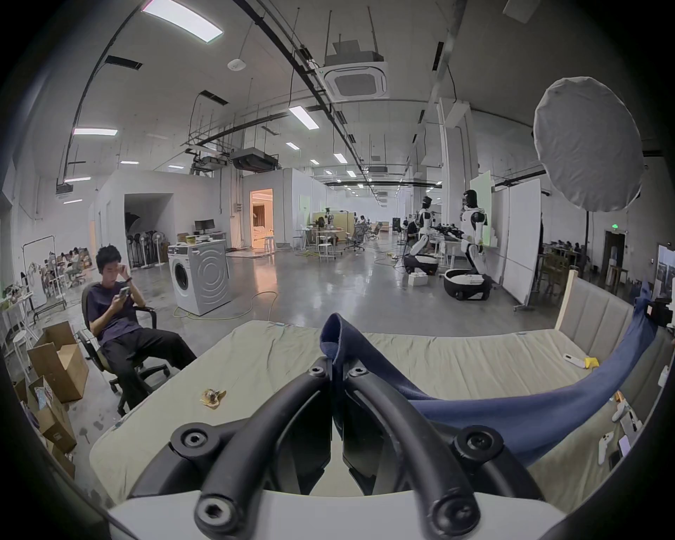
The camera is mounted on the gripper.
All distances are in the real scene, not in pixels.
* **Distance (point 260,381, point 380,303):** 215 centimetres
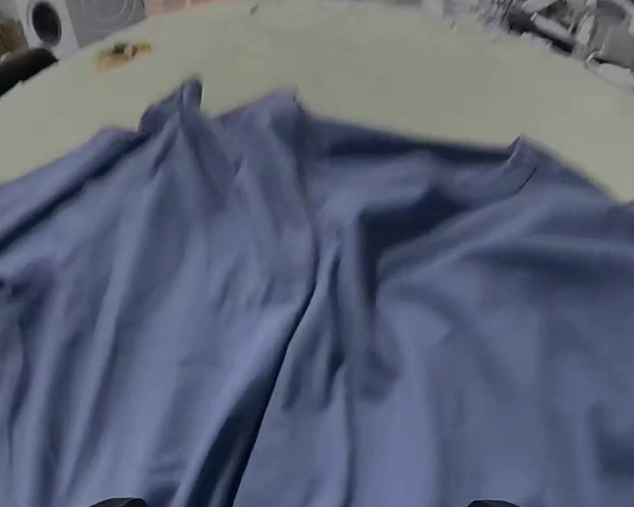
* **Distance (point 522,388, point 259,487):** 11 centimetres
